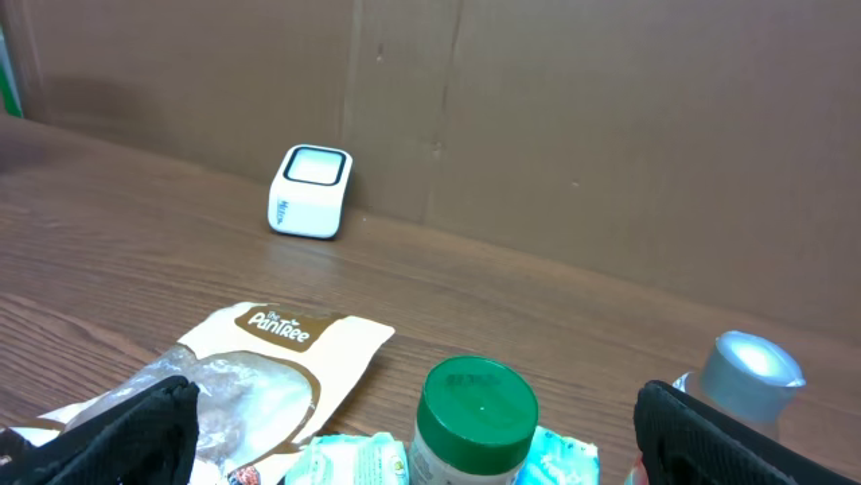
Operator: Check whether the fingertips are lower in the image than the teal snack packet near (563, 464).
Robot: Nope.
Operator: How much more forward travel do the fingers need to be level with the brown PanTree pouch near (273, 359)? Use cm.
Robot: 17.5 cm.
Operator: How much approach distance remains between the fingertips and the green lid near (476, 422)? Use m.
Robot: 0.094 m.
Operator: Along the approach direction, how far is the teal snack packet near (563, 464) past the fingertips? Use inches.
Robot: 4.8 in.
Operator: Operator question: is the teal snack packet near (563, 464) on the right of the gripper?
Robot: Yep.
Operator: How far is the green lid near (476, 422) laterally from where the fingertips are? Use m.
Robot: 0.025 m to the right.
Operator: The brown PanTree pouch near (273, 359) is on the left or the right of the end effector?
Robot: Left.
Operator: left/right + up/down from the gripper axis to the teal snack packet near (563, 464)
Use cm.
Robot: 8.6 cm to the right, 17.3 cm down.
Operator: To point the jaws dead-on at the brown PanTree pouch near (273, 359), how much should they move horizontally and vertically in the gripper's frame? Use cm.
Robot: 11.0 cm to the left, 13.5 cm down.
